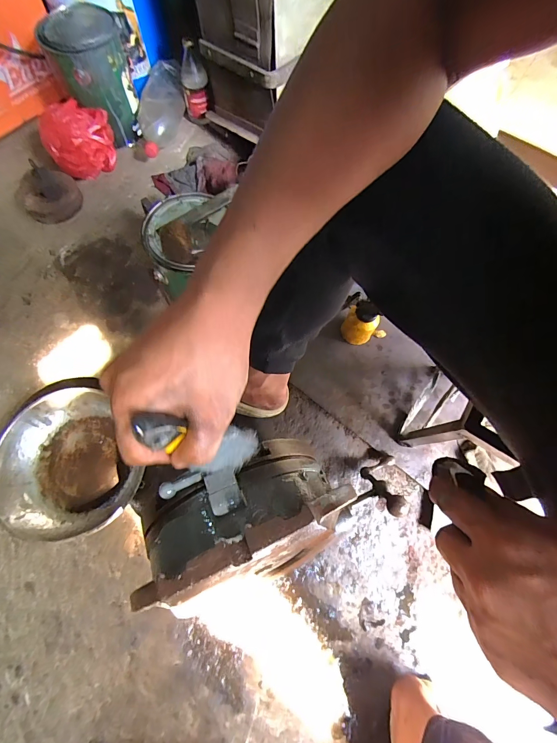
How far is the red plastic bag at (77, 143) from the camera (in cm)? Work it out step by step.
Endpoints: (74, 99), (74, 179)
Physical size ≈ 20.6 cm
Size in pixels = 179 - 99 = 80 px
Focal length ≈ 330 px
Distance from the camera = focal length · physical size / size in pixels = 330 · 20.6 / 80 = 85.0 cm
